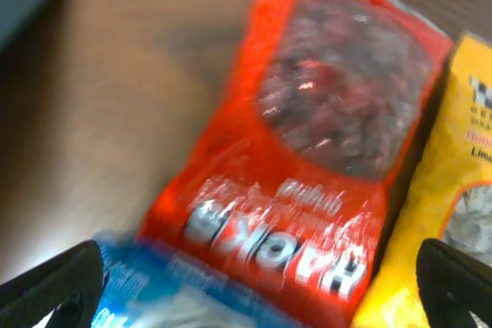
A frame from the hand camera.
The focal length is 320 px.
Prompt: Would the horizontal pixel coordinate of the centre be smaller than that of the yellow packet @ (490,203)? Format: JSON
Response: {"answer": "yes"}

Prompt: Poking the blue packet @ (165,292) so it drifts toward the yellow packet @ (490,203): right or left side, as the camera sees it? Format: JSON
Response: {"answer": "left"}

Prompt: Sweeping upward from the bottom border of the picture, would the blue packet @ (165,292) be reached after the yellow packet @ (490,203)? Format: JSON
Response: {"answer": "no"}

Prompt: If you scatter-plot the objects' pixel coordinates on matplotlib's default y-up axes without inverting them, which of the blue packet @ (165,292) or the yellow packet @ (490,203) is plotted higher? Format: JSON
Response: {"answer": "the blue packet"}

